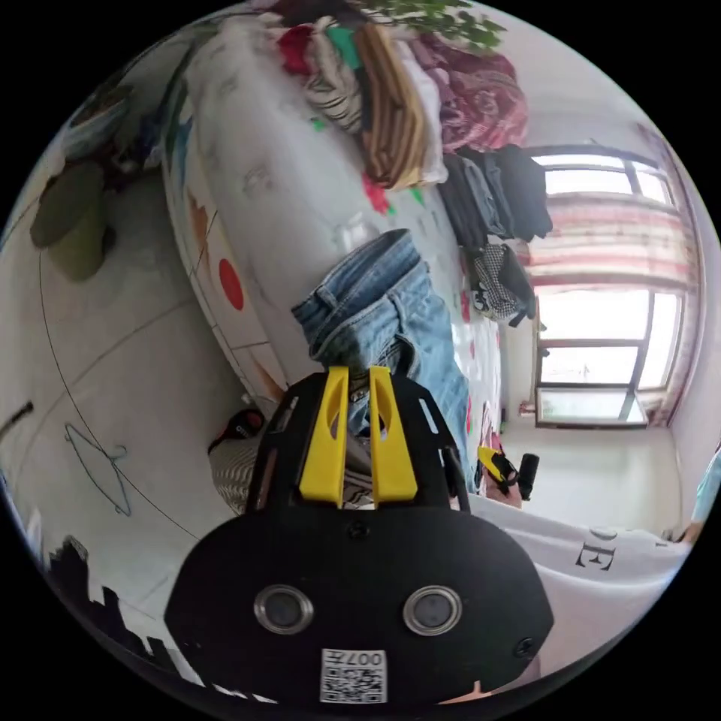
### the camera and pixel (490, 362) less than 300 centimeters apart? Return a boolean.
True

### the camera and pixel (310, 487) less than 10 centimeters apart? Return a boolean.
True

### the camera and pixel (258, 206) less than 10 centimeters apart? Return a boolean.
False

### the camera and pixel (428, 463) less than 4 centimeters apart? Return a boolean.
False

### the camera and pixel (549, 369) less than 420 centimeters apart? Return a boolean.
True

### Between pixel (428, 463) and pixel (549, 369), how far is it? No need to be exact. Reply in plain English.
The segment joining pixel (549, 369) and pixel (428, 463) has a length of 271 centimeters.

